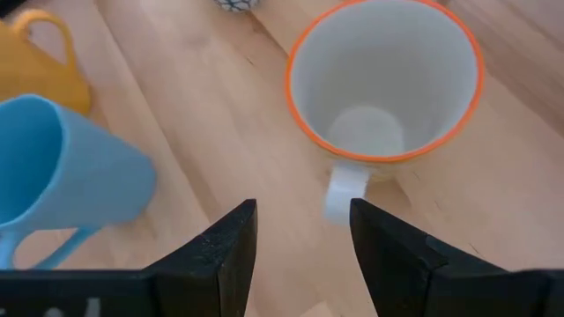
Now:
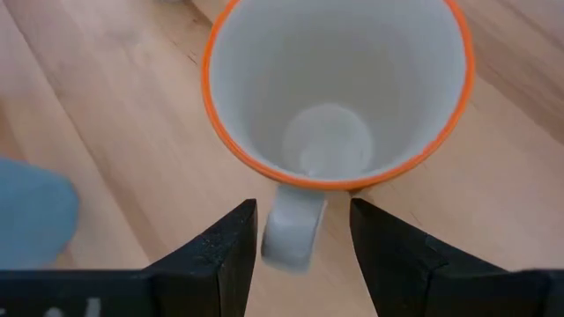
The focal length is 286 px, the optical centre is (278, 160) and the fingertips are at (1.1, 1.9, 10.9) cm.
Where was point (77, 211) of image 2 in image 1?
[155, 183]
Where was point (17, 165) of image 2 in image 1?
[105, 142]
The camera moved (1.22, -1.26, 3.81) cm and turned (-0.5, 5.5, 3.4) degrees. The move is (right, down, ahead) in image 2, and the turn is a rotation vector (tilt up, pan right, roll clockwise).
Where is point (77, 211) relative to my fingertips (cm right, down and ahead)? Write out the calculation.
Same point in image 1: (155, 183)
Lens distortion: small
With the camera's turn undone = (155, 183) rotated by (0.5, -5.5, -3.4) degrees = (123, 190)
Disparity in x = 123 - 77 = 46 px
Pixels from centre = 123 - 278 = -155 px
Depth = (focal length × move right - pixels from centre × move ahead) / disparity = (286 × 1.22 - (-155) × 3.81) / 46 = (348.92 - (-590.55)) / 46 = 939.47 / 46 = 20.4 cm
Right of the camera ≈ -14.5 cm
Down from the camera ≈ 3.7 cm
From the fingertips = (right, down, depth) - fingertips = (-14.5, 3.7, 20.4) - (1.1, 1.9, 10.9) = (-15.6, 1.8, 9.5) cm
Would closing now pinch that exact spot? no
